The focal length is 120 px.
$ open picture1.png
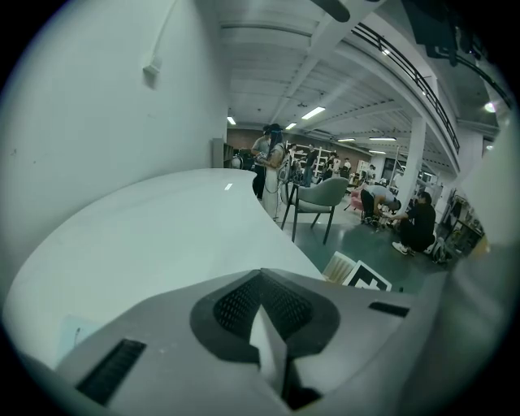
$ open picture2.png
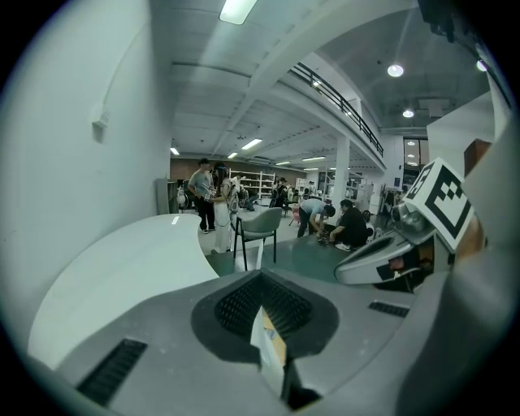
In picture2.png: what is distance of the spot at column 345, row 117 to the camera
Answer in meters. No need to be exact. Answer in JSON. {"result_m": 2.1}
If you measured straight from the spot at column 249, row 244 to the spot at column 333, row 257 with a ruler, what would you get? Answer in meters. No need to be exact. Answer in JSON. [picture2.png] {"result_m": 1.4}
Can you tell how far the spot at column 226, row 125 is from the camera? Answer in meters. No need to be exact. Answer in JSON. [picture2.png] {"result_m": 2.8}
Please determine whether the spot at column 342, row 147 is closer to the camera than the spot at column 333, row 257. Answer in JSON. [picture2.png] {"result": false}
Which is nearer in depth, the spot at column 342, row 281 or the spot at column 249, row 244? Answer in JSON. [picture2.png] {"result": "spot at column 342, row 281"}
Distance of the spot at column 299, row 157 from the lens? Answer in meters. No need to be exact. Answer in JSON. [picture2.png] {"result_m": 4.7}
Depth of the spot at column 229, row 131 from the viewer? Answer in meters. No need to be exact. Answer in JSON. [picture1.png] {"result_m": 4.7}
